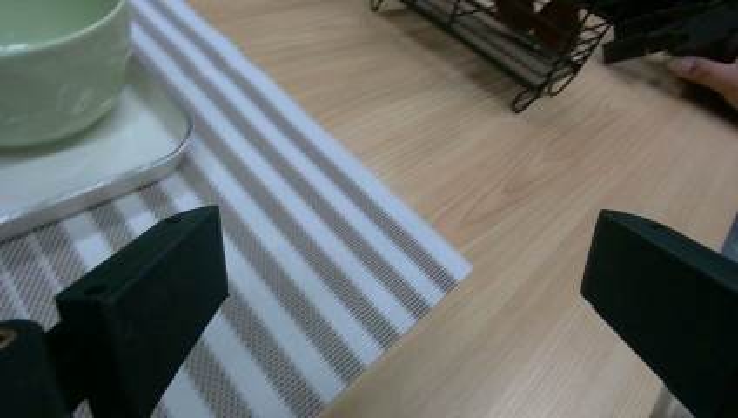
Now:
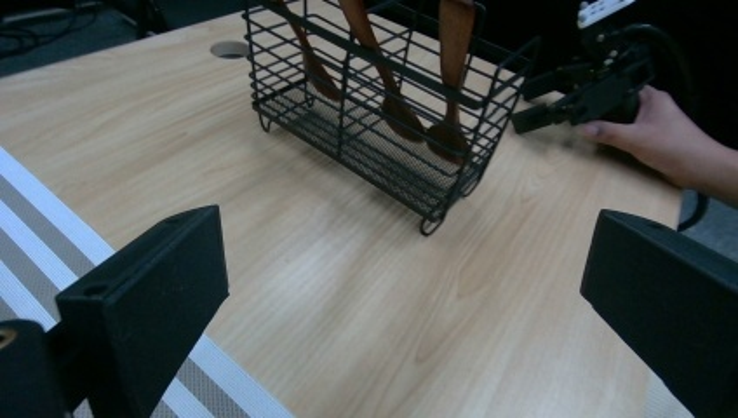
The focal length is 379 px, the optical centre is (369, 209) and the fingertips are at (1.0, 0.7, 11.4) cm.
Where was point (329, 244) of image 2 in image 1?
[430, 98]
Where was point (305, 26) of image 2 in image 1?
out of view
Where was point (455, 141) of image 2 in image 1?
[568, 16]
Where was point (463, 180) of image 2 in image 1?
[556, 76]
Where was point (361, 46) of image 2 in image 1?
out of view
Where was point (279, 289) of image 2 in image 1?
[387, 116]
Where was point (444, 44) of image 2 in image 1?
out of view
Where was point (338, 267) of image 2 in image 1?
[437, 114]
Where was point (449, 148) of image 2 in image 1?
[560, 27]
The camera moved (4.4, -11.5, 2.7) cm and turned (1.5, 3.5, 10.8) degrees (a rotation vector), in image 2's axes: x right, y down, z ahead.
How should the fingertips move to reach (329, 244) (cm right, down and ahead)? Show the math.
Match in image 1: (430, 98)
Lens distortion: small
Without the rotation = (430, 98) rotated by (-1.5, -3.5, -10.8) degrees = (386, 102)
Parallax in y = 102 − 244 = -142 px
Pixels from centre = 102 − 209 = -107 px
Depth = (focal length × move down − pixels from centre × move ahead) ÷ parallax = (379 × (-11.5) − (-107) × 2.7) ÷ (-142) = (-4358.5 − (-288.9)) ÷ (-142) = -4069.6 ÷ (-142) = 28.7 cm
Right of the camera = (x − centre x) × depth ÷ focal length = (329 − 369) × 28.7 ÷ 379 = -3.0 cm
Down from the camera = (y − centre y) × depth ÷ focal length = (244 − 209) × 28.7 ÷ 379 = 2.7 cm
Offset = (right, down, depth) − fingertips = (-3.0, 2.7, 28.7) − (1.0, 0.7, 11.4) = (-4.0, 2.0, 17.3) cm
Between the fingers? no
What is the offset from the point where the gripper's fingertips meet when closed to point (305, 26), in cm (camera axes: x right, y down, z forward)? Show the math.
Match in image 1: out of view, so can't triangulate
Depth ≈ 25.3 cm
Right of the camera = (x − centre x) × depth ÷ focal length = (305 − 369) × 25.3 ÷ 379 = -4.3 cm
Down from the camera = (y − centre y) × depth ÷ focal length = (26 − 209) × 25.3 ÷ 379 = -12.2 cm
Offset = (right, down, depth) − fingertips = (-4.3, -12.2, 25.3) − (1.0, 0.7, 11.4) = (-5.3, -12.9, 13.9) cm
Between the fingers? no
